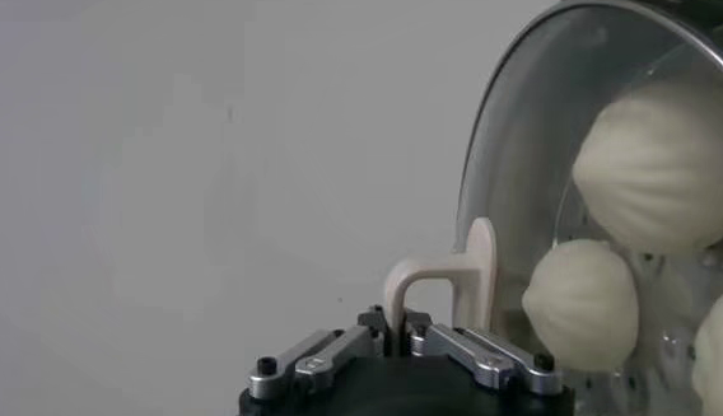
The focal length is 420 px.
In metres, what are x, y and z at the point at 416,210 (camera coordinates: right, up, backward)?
(0.068, -0.003, -0.515)

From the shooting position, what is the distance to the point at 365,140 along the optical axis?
0.507 meters

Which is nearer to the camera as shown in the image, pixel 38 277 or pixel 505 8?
pixel 505 8

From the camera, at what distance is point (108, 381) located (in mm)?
541

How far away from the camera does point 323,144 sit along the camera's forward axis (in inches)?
19.99

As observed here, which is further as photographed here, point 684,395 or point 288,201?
point 288,201

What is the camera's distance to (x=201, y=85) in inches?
19.84

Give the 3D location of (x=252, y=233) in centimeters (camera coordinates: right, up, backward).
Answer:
(-13.4, -3.2, -51.9)

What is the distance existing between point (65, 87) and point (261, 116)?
24.0 centimetres

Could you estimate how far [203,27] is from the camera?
1.627 ft

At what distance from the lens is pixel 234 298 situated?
52.7 centimetres

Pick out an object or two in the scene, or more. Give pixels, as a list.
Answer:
- glass (532, 135)

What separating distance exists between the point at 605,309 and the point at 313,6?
17.01 inches

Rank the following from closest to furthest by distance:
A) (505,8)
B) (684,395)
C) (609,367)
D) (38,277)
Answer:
(684,395) < (609,367) < (505,8) < (38,277)

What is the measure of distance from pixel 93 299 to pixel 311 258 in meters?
0.284

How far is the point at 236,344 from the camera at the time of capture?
0.533m

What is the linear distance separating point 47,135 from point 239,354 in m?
0.358

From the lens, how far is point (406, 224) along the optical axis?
0.517 metres
